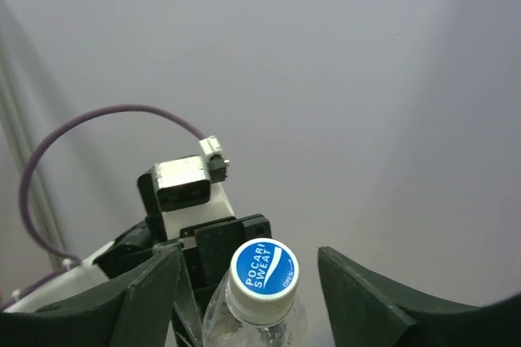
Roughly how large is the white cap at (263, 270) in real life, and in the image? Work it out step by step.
Real size ≈ 3.8 cm
Edge pixels: (255, 324), (269, 239)
Size in the image = √((269 − 255)² + (324 − 239)²) = 86 px
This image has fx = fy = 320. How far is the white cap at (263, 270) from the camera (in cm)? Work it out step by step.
Depth = focal length × real size ÷ size in the image = 320 × 3.8 ÷ 86 = 14.1 cm
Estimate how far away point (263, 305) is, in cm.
13.0
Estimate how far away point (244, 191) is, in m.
0.673
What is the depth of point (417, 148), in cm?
65.7
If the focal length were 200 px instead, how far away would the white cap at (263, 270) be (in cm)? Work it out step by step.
Depth = focal length × real size ÷ size in the image = 200 × 3.8 ÷ 86 = 8.8 cm
